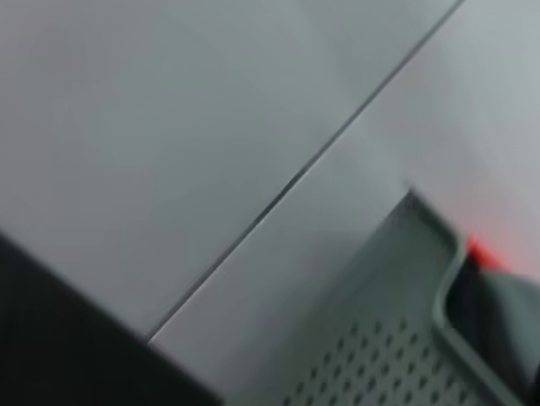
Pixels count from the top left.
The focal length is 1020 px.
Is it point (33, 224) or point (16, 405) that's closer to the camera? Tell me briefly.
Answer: Point (16, 405).
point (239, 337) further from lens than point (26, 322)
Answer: yes
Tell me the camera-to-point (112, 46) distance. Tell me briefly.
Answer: Its depth is about 632 mm.
